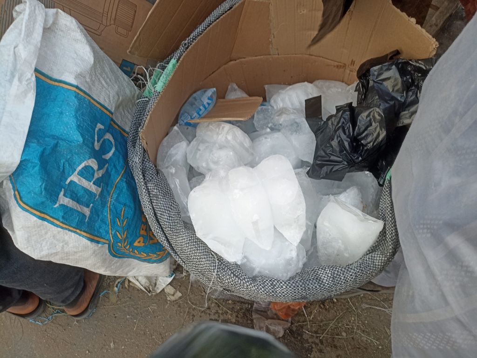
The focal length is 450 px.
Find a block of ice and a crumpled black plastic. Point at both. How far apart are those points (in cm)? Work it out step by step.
Block of ice: pixel (283, 196), depth: about 94.2 cm
Crumpled black plastic: pixel (370, 121), depth: about 99.9 cm
Difference across the image: about 25.4 cm
Depth difference = 99.9 - 94.2 = 5.7 cm
Distance = sqrt(difference across the image^2 + depth difference^2) = sqrt(25.4^2 + 5.7^2) = 26.0 cm
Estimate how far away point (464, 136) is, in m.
0.71
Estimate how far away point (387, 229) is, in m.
0.89
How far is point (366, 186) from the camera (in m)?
1.09
